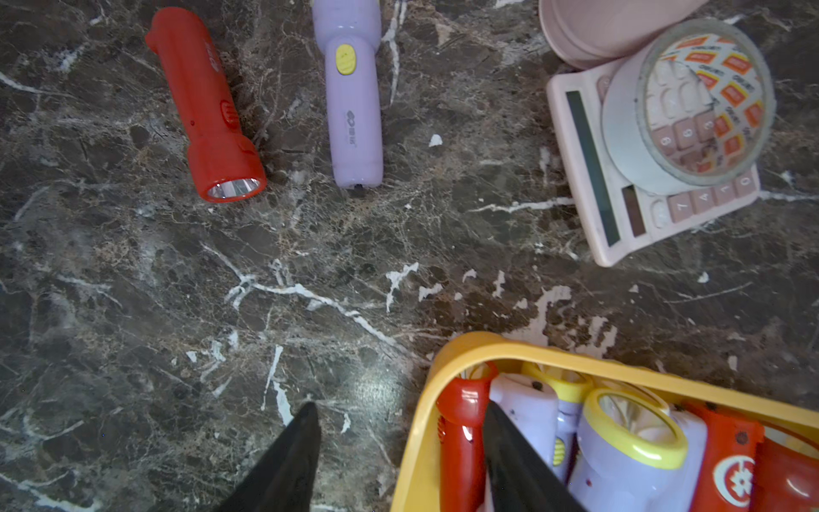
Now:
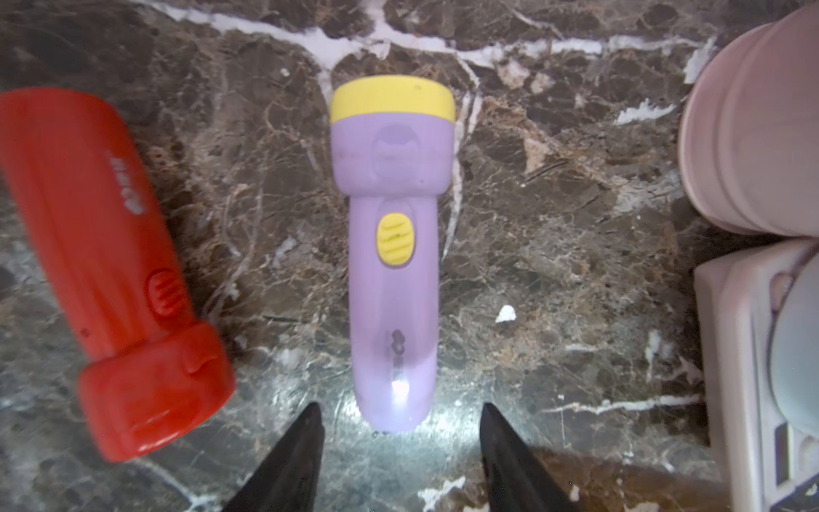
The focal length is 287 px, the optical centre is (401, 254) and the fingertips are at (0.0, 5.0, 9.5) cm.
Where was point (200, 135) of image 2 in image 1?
[247, 42]
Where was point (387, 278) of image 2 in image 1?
[343, 81]
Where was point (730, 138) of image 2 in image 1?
out of view
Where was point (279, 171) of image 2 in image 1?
[290, 59]
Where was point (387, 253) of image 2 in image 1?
[341, 65]
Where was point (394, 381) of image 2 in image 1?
[351, 144]
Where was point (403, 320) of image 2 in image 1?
[353, 106]
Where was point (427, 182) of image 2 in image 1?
[359, 24]
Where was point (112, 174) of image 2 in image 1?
[205, 49]
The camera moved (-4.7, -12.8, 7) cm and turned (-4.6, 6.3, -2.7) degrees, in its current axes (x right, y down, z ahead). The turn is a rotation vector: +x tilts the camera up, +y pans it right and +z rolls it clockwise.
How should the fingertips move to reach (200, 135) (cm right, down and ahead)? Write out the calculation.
Match in image 1: (247, 42)
Lens distortion: small, but non-square pixels can throw off triangulation
Depth by eye ~ 12.5 cm
Right of the camera ~ -8.8 cm
Down from the camera ~ -4.9 cm
Offset = (right, down, depth) - fingertips = (-8.8, -4.9, 12.5) - (0.0, 5.0, 9.5) = (-8.8, -9.9, 3.0) cm
Between the fingers? no
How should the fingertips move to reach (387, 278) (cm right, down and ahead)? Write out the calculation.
Match in image 1: (343, 81)
Lens distortion: small, but non-square pixels can throw off triangulation
Depth by eye ~ 10.1 cm
Right of the camera = (x - centre x) * depth / focal length = (387 - 401) * 10.1 / 287 = -0.5 cm
Down from the camera = (y - centre y) * depth / focal length = (278 - 254) * 10.1 / 287 = 0.8 cm
Offset = (right, down, depth) - fingertips = (-0.5, 0.8, 10.1) - (0.0, 5.0, 9.5) = (-0.5, -4.2, 0.6) cm
Between the fingers? no
